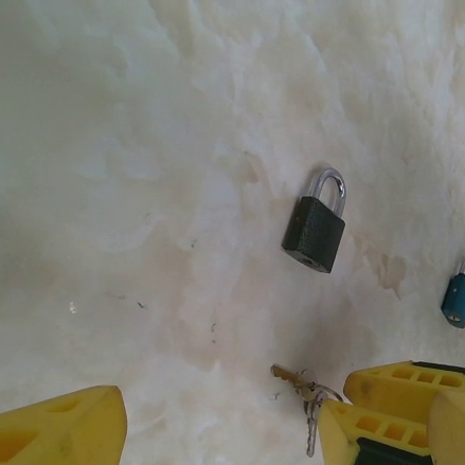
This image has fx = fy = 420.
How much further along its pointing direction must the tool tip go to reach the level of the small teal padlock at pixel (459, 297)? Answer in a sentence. Measured along the approach axis, the fingertips are short of the small teal padlock at pixel (459, 297) by 23.7cm.
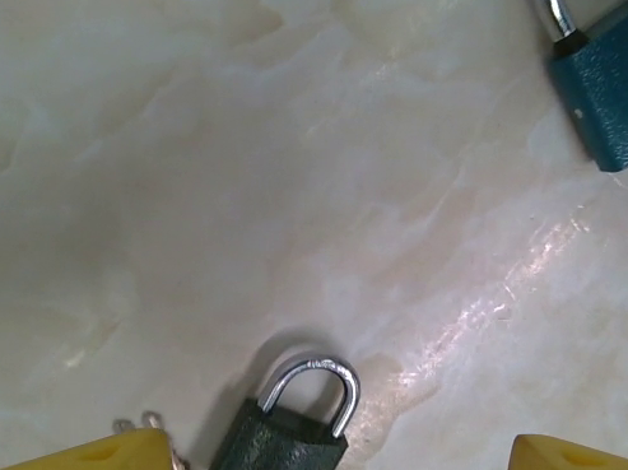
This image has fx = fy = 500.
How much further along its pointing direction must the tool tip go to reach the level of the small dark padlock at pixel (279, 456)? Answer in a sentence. Measured along the approach axis, the fingertips are short of the small dark padlock at pixel (279, 456) by 3.0cm.
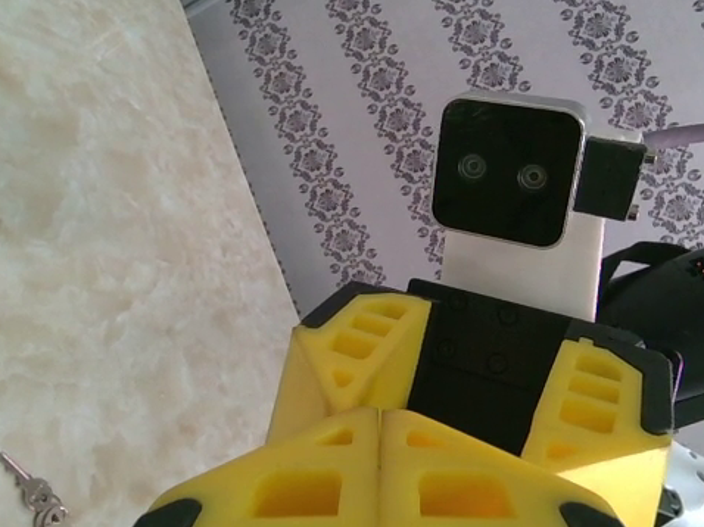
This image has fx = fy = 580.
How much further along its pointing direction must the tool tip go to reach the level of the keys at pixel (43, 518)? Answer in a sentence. Measured along the approach axis, the fingertips are short of the keys at pixel (43, 518) by 15.5cm.
